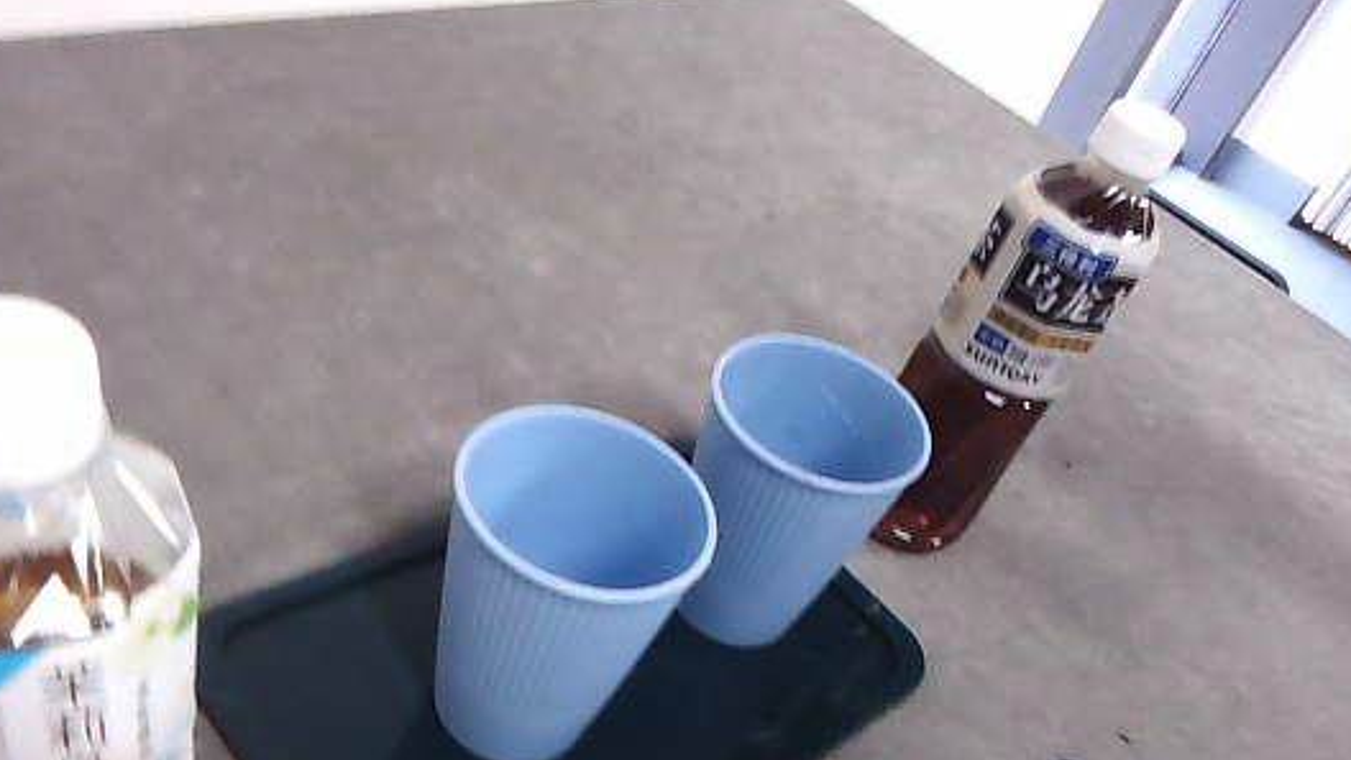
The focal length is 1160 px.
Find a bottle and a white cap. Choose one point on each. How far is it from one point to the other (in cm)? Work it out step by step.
Bottle: pixel (1070, 239), depth ≈ 44.5 cm
White cap: pixel (1, 413), depth ≈ 18.6 cm
Offset across the image ≈ 28.6 cm
Depth offset = 44.5 − 18.6 = 25.9 cm
Straight-line distance = √(offset across the image² + depth offset²) = √(28.6² + 25.9²) = 38.6 cm
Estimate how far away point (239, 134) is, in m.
0.651
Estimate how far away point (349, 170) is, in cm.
65.6
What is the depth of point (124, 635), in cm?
21.5
